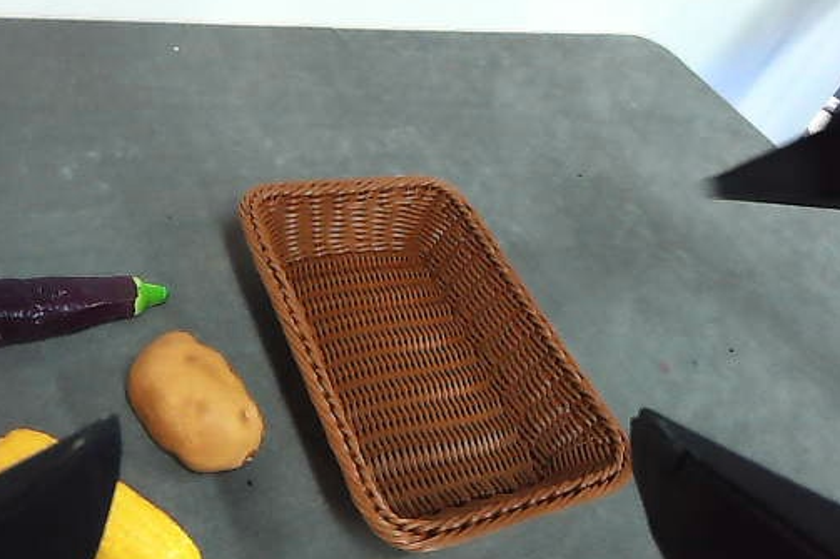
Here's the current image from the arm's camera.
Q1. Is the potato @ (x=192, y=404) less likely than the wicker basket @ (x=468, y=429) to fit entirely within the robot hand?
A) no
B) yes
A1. A

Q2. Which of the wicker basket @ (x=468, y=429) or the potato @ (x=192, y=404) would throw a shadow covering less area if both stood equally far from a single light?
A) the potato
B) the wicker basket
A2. A

